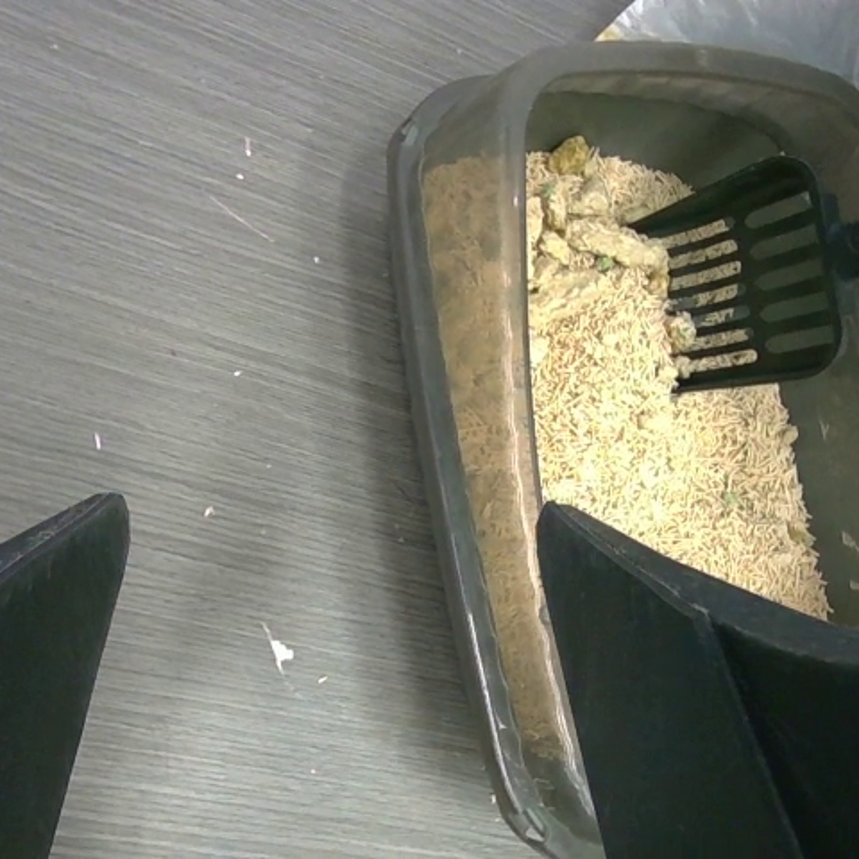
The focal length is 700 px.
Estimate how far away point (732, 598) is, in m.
0.091
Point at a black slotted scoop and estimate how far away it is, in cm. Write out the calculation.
Pixel: (763, 251)
Endpoints: (757, 163), (815, 373)
Apparent size = sqrt((815 - 757)^2 + (373 - 163)^2) = 218 px
Actual size: about 9.9 cm
Distance = focal length * actual size / apparent size = 700 * 9.9 / 218 = 31.8 cm
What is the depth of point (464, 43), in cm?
40.4
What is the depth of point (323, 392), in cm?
33.6
